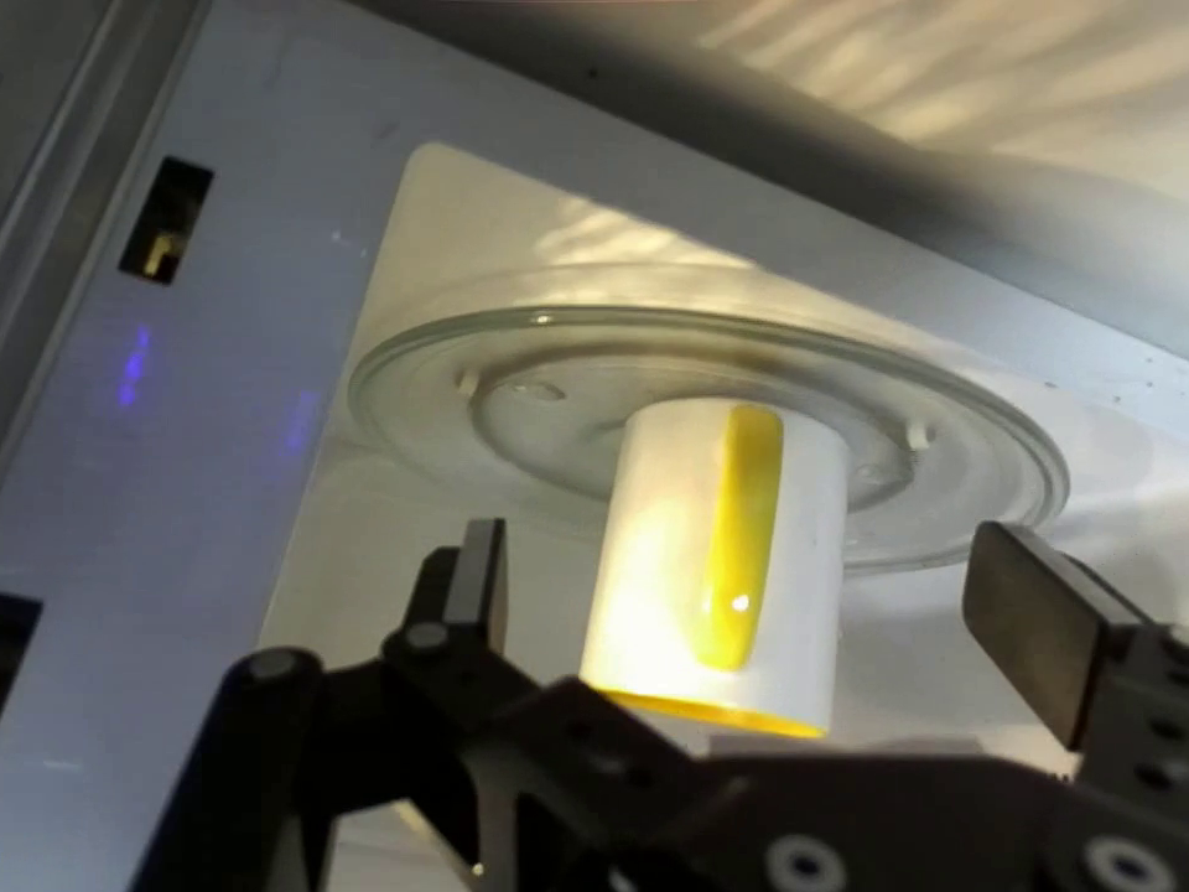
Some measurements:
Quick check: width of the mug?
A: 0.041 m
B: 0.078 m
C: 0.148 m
B: 0.078 m
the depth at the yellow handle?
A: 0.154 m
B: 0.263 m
B: 0.263 m
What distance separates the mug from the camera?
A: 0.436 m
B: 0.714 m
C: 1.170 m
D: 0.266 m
D: 0.266 m
